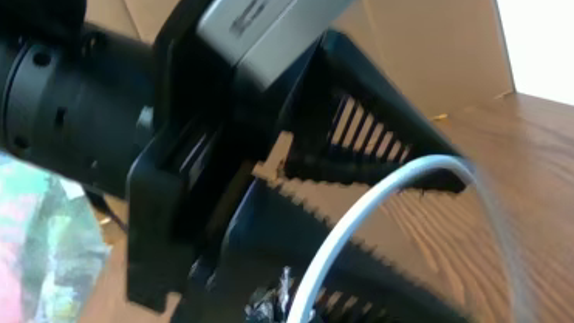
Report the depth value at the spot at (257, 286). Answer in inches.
Around 5 inches

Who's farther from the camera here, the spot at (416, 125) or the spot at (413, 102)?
The spot at (413, 102)

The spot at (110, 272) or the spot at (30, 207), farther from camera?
The spot at (30, 207)

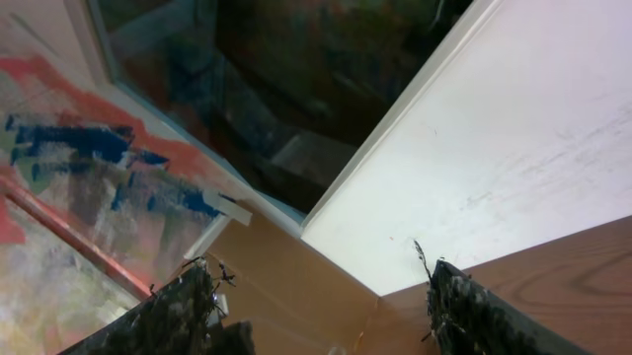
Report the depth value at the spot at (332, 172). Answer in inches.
Around 35 inches

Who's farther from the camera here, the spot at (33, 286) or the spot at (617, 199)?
The spot at (33, 286)

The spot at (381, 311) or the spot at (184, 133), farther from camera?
The spot at (184, 133)

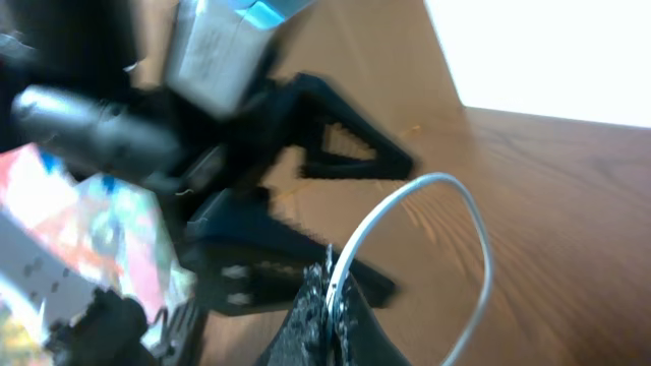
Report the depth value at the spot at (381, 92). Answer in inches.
Around 36 inches

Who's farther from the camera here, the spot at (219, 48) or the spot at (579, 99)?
The spot at (579, 99)

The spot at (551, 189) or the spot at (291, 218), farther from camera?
The spot at (291, 218)

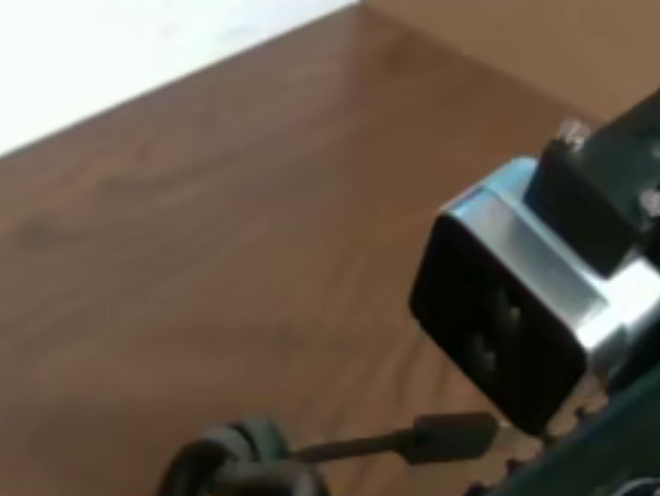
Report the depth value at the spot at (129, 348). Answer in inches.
Around 21 inches

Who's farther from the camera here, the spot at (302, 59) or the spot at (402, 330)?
The spot at (302, 59)

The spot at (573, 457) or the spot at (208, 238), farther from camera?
The spot at (208, 238)

